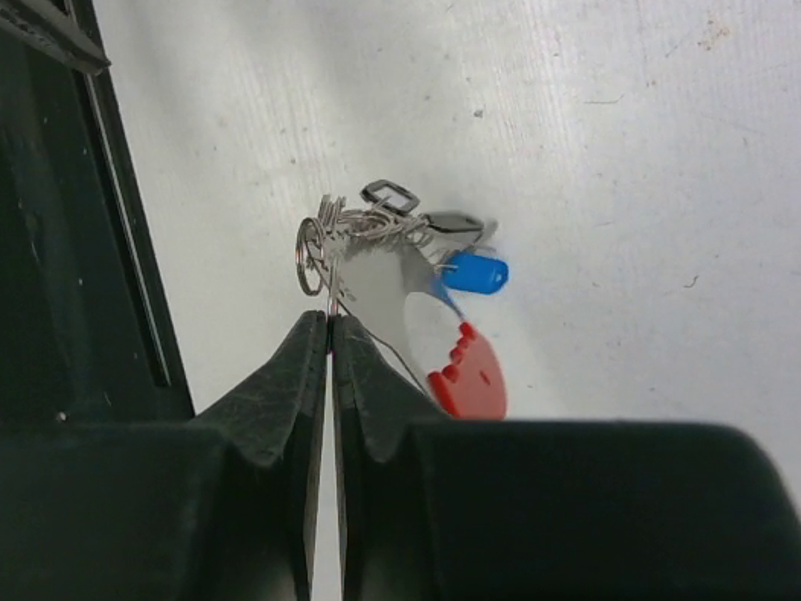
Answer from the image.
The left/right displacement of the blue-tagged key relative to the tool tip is 7.7 cm right.
